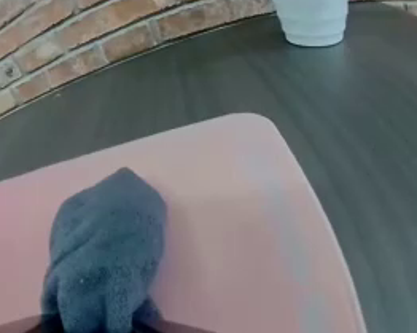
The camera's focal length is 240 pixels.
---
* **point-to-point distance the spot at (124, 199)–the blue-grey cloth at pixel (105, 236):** 3 cm
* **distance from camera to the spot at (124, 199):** 12 cm
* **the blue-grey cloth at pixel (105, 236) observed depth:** 10 cm
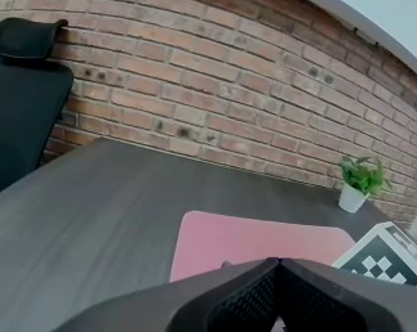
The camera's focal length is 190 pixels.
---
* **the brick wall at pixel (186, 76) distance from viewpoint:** 66 cm
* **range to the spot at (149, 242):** 34 cm
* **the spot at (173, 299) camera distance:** 7 cm
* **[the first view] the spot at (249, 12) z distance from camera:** 45 cm
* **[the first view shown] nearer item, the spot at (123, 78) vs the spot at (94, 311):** the spot at (94, 311)
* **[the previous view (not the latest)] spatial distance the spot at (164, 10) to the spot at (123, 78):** 17 cm
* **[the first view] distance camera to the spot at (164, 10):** 42 cm
